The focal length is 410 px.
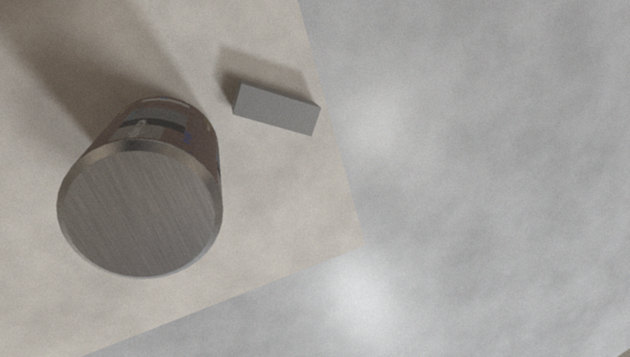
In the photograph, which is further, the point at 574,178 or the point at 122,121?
the point at 574,178

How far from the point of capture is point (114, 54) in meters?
0.262

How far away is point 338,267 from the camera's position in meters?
0.366

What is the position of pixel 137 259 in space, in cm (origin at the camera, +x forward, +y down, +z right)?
(19.9, 3.9, -8.6)

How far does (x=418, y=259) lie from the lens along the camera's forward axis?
385 millimetres

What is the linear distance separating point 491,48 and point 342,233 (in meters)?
0.191

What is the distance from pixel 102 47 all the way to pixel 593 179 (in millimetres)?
437

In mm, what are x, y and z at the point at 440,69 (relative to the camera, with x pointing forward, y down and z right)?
(319, -85, 97)

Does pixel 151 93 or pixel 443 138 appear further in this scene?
pixel 443 138

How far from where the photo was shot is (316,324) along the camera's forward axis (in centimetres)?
38.5

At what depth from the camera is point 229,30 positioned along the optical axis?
10.73 inches

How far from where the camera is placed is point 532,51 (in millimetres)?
331

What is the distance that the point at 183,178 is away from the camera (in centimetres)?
19.0

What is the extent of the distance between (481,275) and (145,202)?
1.122ft

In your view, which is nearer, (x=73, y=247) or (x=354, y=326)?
(x=73, y=247)

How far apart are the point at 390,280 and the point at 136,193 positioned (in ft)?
0.872

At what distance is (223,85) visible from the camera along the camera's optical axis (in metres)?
0.285

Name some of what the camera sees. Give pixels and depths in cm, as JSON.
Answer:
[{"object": "can", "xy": [145, 192], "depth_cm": 18.8}, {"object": "block", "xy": [275, 108], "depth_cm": 27.7}]
